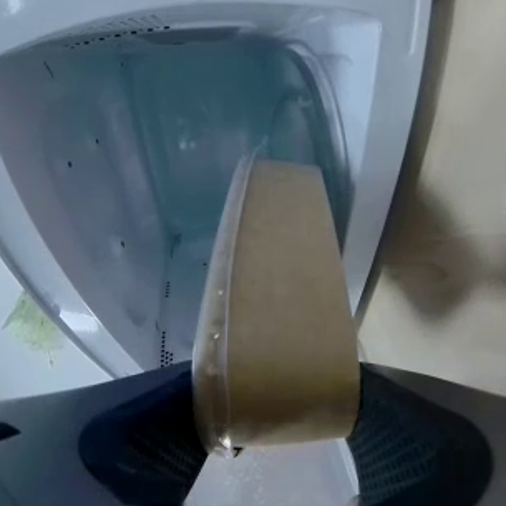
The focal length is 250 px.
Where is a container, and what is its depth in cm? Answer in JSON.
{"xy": [269, 294], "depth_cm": 8.9}
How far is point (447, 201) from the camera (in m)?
0.13
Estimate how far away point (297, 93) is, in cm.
19.9
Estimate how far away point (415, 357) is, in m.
0.18
